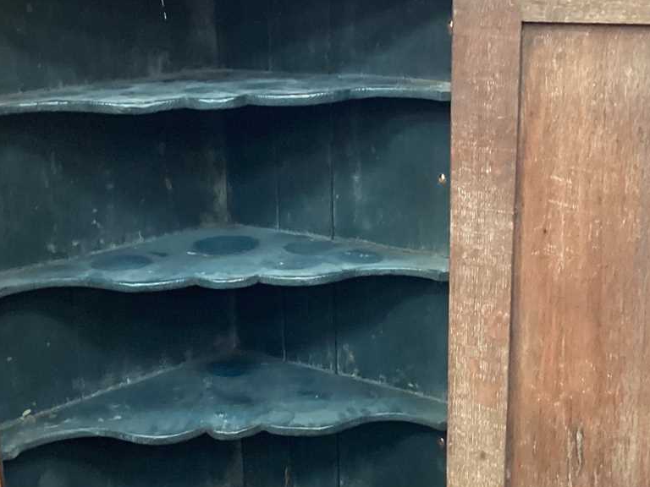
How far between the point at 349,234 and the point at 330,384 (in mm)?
246

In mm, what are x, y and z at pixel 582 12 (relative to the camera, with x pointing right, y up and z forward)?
(278, 249, 1122)

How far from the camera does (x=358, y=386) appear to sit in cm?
167

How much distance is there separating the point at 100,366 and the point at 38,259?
227mm

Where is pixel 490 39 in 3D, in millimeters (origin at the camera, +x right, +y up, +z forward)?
(185, 228, 1166)

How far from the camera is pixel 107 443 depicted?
1.70 meters

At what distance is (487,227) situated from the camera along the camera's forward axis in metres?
1.22

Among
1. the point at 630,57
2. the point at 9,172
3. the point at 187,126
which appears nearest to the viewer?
the point at 630,57

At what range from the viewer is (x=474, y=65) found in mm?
1181

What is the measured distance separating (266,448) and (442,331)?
1.57ft

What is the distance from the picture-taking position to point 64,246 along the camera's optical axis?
1.60 meters

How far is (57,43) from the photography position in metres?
1.56

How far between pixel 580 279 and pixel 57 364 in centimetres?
84

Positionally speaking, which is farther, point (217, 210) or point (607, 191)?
point (217, 210)

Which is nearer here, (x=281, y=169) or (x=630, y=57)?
(x=630, y=57)

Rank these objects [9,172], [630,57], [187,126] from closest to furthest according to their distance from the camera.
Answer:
[630,57]
[9,172]
[187,126]

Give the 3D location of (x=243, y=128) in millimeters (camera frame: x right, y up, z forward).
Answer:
(-139, 195, 1796)

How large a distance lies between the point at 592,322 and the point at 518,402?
0.14m

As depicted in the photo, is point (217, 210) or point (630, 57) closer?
point (630, 57)

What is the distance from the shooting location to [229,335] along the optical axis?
6.23ft

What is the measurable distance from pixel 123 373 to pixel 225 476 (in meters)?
0.30

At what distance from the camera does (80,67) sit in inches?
63.0

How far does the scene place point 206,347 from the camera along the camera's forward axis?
1871 millimetres
